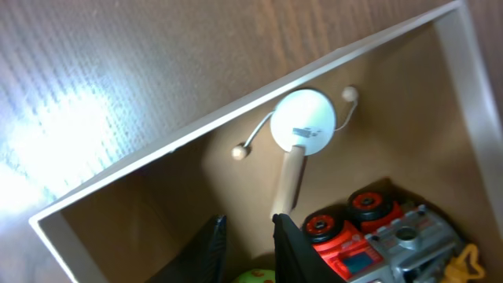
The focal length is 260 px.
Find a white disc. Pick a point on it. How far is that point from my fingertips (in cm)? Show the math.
Where the fingertips would meet: pixel (248, 234), depth ≈ 9.5 cm
White disc: pixel (302, 119), depth ≈ 20.1 cm
Ahead = object depth − fingertip depth = 20.1 − 9.5 = 10.6 cm
Right of the fingertips ≈ 4.3 cm
Down from the fingertips ≈ -5.2 cm
Straight-line distance = √(ahead² + right² + down²) = √(10.6² + 4.3² + (-5.2)²) = 12.6 cm
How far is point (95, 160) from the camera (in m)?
0.189
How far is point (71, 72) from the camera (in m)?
0.179
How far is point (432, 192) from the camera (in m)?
0.170
